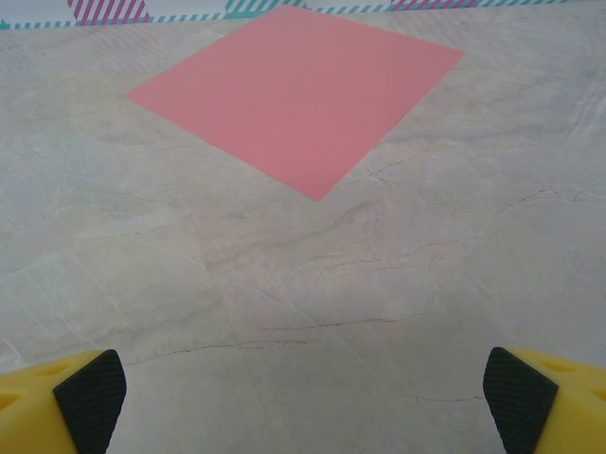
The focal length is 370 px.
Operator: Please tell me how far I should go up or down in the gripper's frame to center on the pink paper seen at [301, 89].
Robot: up: 43 mm
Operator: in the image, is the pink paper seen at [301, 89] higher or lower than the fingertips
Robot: higher
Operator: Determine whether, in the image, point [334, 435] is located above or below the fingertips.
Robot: below
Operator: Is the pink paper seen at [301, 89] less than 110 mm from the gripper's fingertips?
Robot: nope
